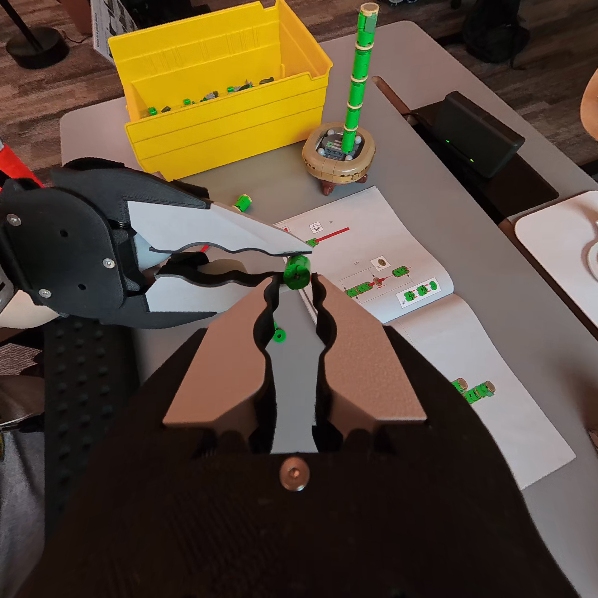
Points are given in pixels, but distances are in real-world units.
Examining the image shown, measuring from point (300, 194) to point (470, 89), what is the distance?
39.0 cm

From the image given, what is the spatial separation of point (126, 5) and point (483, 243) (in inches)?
77.14

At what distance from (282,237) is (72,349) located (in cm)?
29.6

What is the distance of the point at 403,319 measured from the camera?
30.3 centimetres

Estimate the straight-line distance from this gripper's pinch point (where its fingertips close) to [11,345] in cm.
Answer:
154.6

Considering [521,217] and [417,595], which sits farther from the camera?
[521,217]

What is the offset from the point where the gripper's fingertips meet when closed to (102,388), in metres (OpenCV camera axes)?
(-0.208, 0.108, 0.114)

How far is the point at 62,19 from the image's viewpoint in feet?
6.695

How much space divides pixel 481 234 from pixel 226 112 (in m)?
0.384

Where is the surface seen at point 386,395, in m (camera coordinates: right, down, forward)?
(0.024, 0.027, 0.070)

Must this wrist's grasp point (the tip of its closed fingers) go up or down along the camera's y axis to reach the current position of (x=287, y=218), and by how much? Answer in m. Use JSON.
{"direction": "up", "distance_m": 0.106}

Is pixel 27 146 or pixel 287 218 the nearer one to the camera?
pixel 287 218

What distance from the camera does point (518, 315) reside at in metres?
0.301

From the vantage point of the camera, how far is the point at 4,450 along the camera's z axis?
26.5 cm

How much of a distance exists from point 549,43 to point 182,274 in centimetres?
291.4

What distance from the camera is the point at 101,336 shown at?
28.8cm

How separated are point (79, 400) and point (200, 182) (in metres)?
0.333

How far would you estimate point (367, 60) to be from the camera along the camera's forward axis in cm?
24.8

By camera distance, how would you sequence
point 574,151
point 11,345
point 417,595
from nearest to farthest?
point 417,595, point 11,345, point 574,151

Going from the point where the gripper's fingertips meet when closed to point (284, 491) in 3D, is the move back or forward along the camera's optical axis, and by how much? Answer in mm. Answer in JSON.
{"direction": "back", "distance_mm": 105}

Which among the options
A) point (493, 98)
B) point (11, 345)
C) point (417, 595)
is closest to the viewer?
point (417, 595)

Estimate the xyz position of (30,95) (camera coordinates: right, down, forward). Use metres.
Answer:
(-1.795, -1.358, 1.674)

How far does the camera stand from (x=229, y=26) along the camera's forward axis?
411 mm

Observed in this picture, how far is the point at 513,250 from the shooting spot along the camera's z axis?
33.3cm

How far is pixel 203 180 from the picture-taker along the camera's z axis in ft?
1.322

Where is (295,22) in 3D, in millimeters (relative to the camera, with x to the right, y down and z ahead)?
(-5, -421, 382)

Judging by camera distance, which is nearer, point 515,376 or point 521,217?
point 515,376
